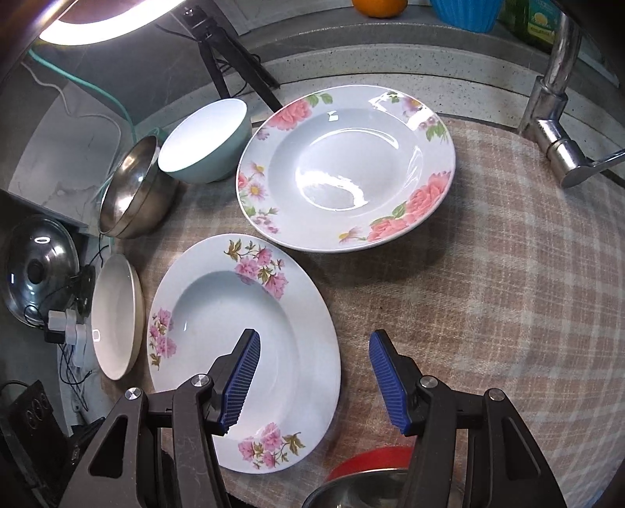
Between pixel (340, 164) and pixel (193, 389), the one that comes first in depth is pixel (193, 389).
The direct distance between pixel (379, 183) and pixel (497, 323) works out to 14.2 cm.
From the lens, pixel (265, 295) is about 17.7 cm away.
The camera's distance to pixel (497, 323) comes out to 13.3 cm.
The Euclidean distance from pixel (325, 198) to pixel (265, 295) measures 9.2 cm.
Relative to the camera, pixel (382, 103) sits at a depth of 17.6 cm.
Pixel (379, 183) lies at roughly 18.2 cm from the camera.
